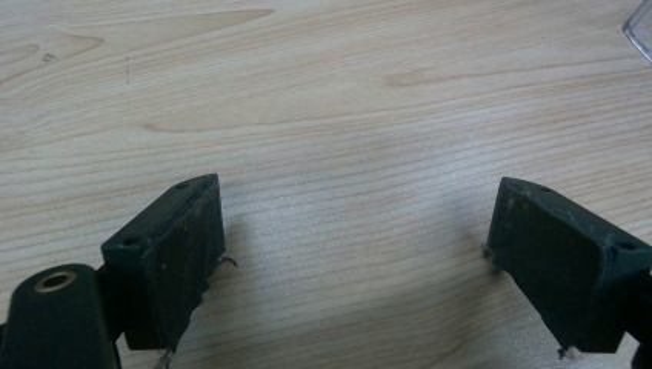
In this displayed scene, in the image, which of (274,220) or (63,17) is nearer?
(274,220)

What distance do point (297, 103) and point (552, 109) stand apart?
0.331ft

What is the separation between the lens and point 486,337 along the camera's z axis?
96 millimetres

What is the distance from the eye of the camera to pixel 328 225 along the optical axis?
11.0 cm

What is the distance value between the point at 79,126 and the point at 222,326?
0.308 ft

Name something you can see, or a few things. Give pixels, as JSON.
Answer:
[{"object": "clear container", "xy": [640, 26]}]

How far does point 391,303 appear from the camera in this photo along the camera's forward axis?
100 mm

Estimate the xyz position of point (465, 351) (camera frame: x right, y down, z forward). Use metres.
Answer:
(0.040, 0.048, 0.095)

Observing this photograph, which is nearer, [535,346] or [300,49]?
[535,346]

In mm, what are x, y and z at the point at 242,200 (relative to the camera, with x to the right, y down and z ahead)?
(-29, 5, 114)

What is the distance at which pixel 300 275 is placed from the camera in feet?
0.339

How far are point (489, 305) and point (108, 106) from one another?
0.153 meters

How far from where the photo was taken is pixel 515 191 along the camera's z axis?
0.081 meters

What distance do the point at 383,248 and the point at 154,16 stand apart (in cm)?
14.4

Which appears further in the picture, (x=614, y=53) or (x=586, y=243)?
(x=614, y=53)

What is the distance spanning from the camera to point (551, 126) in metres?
0.128

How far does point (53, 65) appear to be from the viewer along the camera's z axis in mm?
138

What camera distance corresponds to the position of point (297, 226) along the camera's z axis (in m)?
0.110
